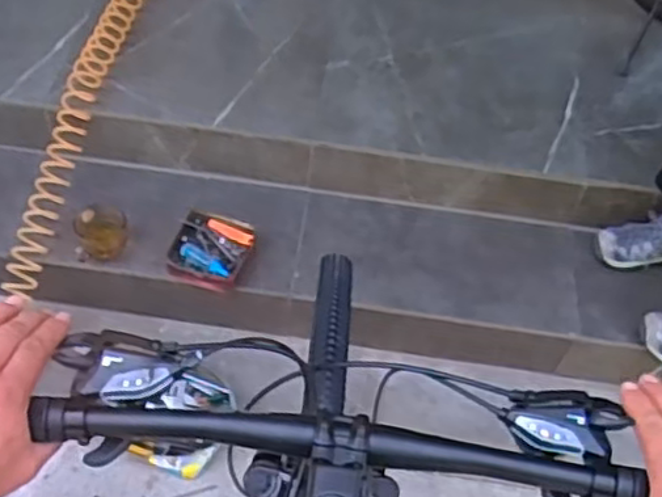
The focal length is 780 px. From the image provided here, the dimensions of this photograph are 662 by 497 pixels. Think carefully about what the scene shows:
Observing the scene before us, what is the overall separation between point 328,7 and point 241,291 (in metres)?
0.758

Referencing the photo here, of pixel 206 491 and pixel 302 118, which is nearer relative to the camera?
pixel 206 491

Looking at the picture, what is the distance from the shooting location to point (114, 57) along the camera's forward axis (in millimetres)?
1707

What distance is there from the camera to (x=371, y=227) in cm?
171.0

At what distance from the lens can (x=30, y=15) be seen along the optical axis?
1.765 m

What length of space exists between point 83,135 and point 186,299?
1.335 ft

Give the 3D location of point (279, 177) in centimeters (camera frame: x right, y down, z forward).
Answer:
(-11.3, -15.6, 173.2)

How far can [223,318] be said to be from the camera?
1644 mm

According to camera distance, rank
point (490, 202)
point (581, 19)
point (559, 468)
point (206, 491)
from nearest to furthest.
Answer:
point (559, 468) < point (206, 491) < point (490, 202) < point (581, 19)

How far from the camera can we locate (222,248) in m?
1.610

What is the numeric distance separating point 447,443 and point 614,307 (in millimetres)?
1268

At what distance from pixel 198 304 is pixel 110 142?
1.289ft

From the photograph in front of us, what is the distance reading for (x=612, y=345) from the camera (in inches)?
61.88

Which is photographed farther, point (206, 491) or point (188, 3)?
point (188, 3)

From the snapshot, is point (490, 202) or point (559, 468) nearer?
point (559, 468)

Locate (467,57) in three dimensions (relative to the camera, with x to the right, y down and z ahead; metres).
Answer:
(0.321, -0.451, 1.874)

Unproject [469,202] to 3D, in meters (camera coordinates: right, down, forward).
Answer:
(0.299, -0.099, 1.704)

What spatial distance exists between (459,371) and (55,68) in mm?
1098

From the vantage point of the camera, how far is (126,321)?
1.774m

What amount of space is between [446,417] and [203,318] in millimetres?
547

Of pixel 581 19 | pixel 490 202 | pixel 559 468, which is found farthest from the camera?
pixel 581 19

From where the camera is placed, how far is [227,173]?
1735 mm

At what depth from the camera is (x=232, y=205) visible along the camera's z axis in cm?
175.9
